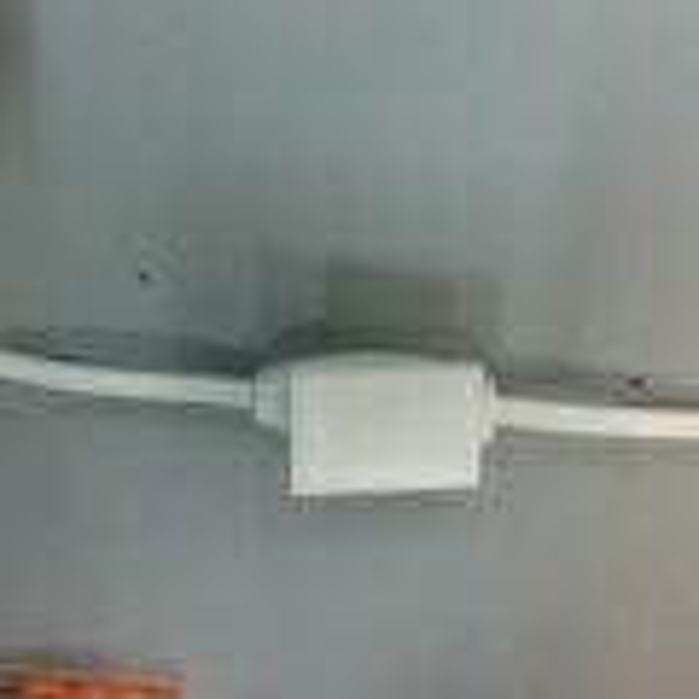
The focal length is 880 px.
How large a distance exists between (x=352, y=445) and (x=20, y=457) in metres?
0.095

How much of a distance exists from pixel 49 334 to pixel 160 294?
3.0cm

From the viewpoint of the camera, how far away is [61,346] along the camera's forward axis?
22.1 cm

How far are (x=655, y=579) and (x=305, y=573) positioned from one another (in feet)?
0.308

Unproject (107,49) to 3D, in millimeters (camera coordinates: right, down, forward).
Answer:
(-60, -73, 199)

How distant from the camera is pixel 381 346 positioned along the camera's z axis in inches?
8.58

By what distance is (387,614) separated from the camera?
0.806ft

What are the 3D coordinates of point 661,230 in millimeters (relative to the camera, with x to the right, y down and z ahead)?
(66, -34, 207)

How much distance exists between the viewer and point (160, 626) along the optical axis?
251 millimetres

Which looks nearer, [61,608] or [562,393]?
[562,393]

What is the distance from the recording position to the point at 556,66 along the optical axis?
196 millimetres

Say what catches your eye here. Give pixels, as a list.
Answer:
- inline cord switch [381,422]

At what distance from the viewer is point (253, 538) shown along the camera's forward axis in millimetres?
240

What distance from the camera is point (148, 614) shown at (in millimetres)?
250

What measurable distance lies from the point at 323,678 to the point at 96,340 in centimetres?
11.5

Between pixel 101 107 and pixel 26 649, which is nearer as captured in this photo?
pixel 101 107

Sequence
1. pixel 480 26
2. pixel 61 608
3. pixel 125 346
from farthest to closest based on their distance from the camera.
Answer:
pixel 61 608
pixel 125 346
pixel 480 26

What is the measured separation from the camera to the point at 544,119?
0.655 ft
